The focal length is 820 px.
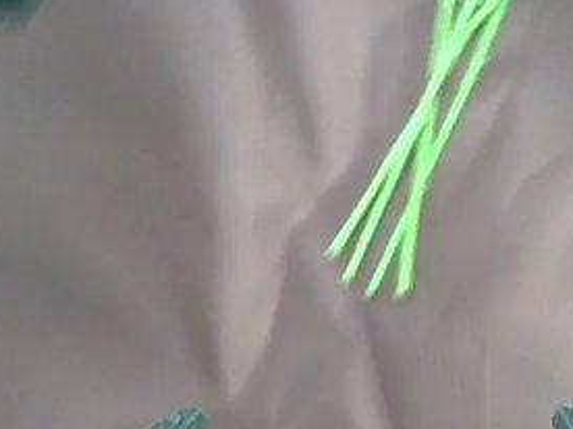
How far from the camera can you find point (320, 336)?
430mm

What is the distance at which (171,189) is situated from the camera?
0.479 meters

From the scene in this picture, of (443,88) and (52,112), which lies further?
(52,112)

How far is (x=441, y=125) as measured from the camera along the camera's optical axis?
0.449 m

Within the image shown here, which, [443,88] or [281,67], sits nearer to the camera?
[443,88]

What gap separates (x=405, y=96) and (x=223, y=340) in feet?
0.551

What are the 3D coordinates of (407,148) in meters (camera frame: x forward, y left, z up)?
(0.442, -0.066, 0.035)

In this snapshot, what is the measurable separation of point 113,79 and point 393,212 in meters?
0.189

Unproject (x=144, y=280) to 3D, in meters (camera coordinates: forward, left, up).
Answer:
(0.467, 0.078, -0.038)

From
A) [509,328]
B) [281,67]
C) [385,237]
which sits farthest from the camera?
[281,67]

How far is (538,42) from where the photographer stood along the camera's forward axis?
45.1cm

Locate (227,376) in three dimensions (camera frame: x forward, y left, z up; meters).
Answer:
(0.438, 0.031, -0.087)

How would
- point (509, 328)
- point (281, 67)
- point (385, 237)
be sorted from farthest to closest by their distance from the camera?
1. point (281, 67)
2. point (385, 237)
3. point (509, 328)

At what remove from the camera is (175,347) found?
451 mm

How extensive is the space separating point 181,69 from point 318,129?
3.72 inches

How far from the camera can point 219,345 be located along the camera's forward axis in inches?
17.50

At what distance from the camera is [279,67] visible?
0.488 m

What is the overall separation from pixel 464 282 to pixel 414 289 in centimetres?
2.6

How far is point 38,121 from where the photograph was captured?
51.1cm

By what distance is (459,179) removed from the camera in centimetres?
43.8

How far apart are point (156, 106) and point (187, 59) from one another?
0.114ft

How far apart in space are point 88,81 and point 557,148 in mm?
275

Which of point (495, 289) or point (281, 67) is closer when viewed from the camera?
point (495, 289)
